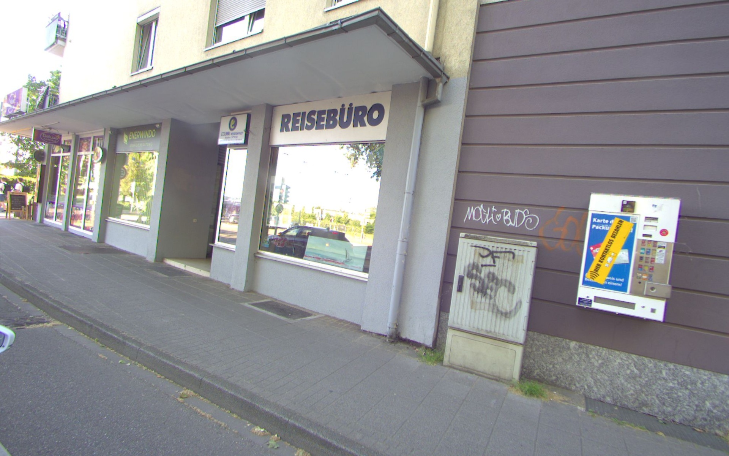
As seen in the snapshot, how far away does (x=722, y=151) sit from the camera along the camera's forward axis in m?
3.27

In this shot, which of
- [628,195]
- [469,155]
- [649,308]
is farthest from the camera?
[469,155]

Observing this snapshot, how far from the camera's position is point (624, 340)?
3529mm

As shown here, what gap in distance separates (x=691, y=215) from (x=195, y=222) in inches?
360

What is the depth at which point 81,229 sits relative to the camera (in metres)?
11.7

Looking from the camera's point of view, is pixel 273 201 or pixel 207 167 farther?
pixel 207 167

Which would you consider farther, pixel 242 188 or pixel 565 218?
pixel 242 188

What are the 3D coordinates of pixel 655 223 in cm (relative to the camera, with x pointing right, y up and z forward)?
(250, 12, 324)

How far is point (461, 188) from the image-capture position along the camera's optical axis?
14.2ft

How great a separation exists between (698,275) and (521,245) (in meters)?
1.48

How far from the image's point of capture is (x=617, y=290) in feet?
11.0

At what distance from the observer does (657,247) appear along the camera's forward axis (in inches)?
126

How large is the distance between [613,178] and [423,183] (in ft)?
6.30

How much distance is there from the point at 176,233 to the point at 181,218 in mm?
356

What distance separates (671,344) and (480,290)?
1700mm

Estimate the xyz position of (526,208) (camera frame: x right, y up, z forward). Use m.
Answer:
(1.70, 0.30, 3.98)

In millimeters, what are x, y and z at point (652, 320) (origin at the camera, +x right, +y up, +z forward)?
(2475, -682, 3244)

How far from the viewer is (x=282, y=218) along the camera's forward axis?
6.35 m

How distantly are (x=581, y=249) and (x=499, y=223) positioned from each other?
82 cm

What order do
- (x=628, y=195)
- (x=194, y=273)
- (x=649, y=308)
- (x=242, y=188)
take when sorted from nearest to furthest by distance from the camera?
1. (x=649, y=308)
2. (x=628, y=195)
3. (x=242, y=188)
4. (x=194, y=273)

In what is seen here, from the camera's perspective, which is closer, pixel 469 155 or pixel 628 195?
pixel 628 195

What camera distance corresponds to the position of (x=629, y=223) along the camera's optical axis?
11.0 feet

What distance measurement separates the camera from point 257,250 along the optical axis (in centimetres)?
657
